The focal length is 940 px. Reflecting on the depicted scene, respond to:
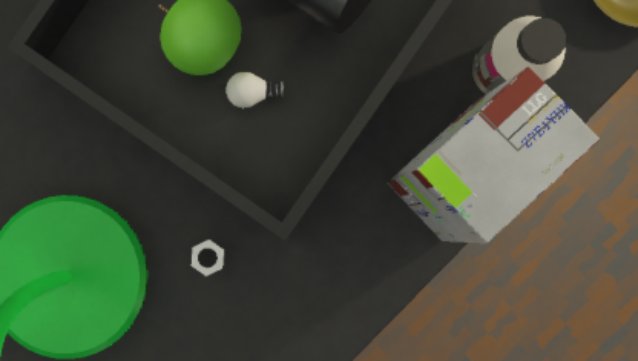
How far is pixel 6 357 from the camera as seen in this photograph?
763 mm

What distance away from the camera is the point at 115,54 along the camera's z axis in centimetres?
77.8

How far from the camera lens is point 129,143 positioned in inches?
30.61

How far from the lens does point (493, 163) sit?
0.621 m

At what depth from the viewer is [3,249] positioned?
75.0cm

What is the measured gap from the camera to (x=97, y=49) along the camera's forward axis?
2.552 feet

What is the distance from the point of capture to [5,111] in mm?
775

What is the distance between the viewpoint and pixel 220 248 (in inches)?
30.02
